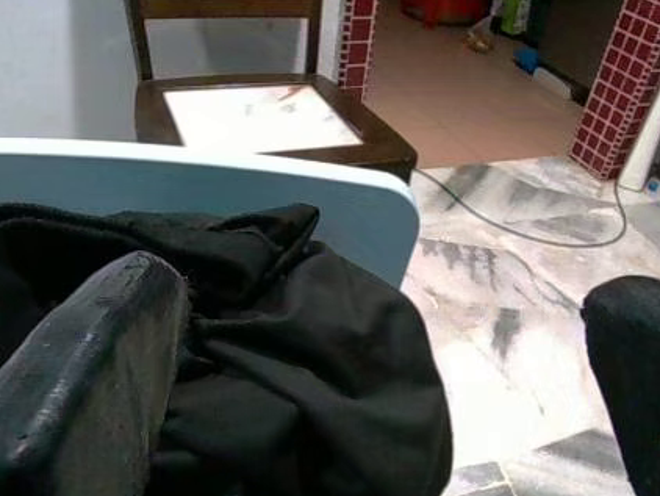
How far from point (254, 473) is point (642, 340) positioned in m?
0.232

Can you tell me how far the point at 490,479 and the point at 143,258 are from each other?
1.045 m

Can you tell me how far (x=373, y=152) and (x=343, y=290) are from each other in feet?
2.050

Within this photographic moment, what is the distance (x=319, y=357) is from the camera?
33.5 centimetres

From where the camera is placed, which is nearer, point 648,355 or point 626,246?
point 648,355

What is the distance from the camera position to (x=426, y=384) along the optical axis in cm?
37.7

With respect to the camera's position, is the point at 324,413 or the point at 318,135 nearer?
the point at 324,413

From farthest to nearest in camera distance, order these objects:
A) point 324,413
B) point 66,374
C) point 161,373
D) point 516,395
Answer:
point 516,395
point 324,413
point 161,373
point 66,374

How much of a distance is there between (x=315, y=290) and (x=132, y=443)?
11.55 inches

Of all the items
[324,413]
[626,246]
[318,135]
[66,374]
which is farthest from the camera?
[626,246]

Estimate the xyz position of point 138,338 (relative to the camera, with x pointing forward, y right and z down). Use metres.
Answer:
(0.080, -0.024, 0.012)

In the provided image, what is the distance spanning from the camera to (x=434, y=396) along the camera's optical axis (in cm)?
37.4

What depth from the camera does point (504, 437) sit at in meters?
1.095

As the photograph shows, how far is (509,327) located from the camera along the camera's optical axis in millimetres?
1328

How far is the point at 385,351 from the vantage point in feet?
1.223

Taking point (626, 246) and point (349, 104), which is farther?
point (626, 246)

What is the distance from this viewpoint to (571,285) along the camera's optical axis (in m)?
1.463

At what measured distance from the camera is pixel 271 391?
30.3 centimetres

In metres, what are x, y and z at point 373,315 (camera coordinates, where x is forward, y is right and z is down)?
(0.386, 0.026, 0.042)

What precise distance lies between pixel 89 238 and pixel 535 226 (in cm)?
147.5

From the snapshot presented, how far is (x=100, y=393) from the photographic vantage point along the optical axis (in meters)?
0.068

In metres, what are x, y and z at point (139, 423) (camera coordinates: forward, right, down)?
(0.082, -0.025, 0.023)

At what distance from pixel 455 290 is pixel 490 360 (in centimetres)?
21.6
